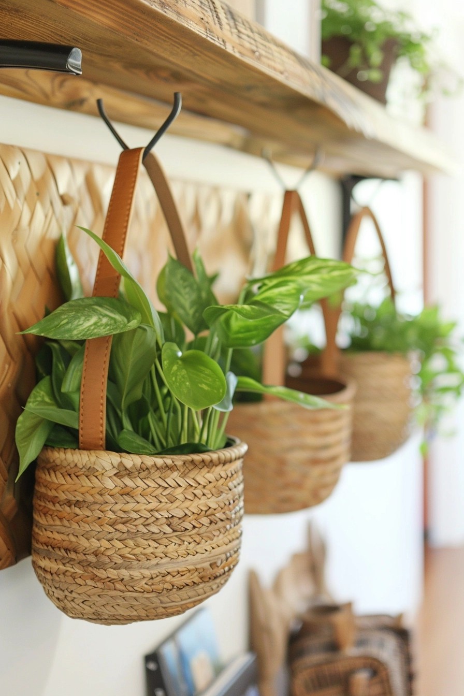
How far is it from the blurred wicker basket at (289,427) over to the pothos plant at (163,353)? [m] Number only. 0.319
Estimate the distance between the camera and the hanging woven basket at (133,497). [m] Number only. 0.878
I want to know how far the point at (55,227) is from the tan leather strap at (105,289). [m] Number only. 0.147
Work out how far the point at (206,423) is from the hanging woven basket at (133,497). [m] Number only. 0.134
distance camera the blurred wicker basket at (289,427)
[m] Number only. 1.179
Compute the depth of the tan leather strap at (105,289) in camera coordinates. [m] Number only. 0.915
